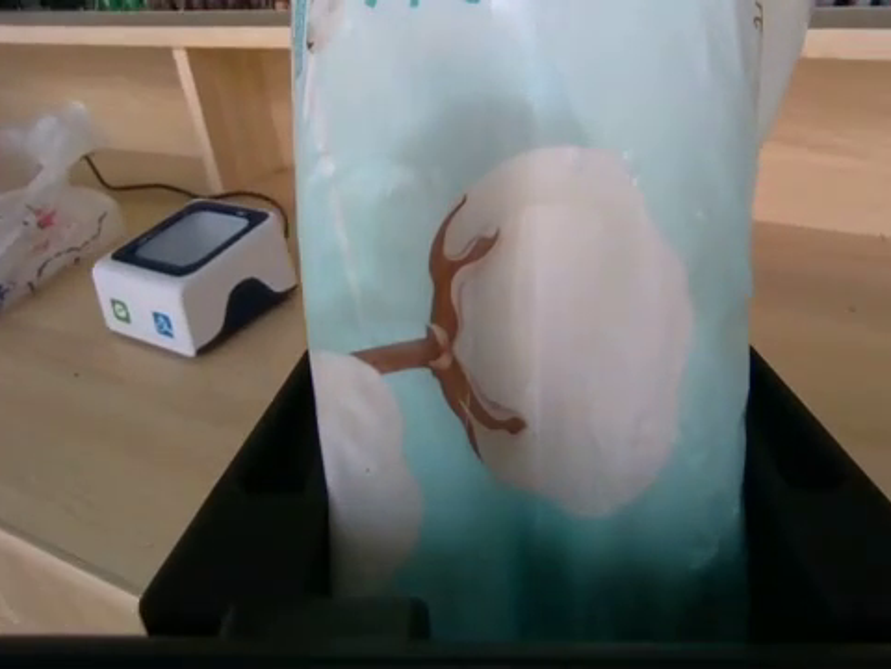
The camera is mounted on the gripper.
Operator: What does the white scanner box measure across?
Robot: Approximately 14.5 centimetres
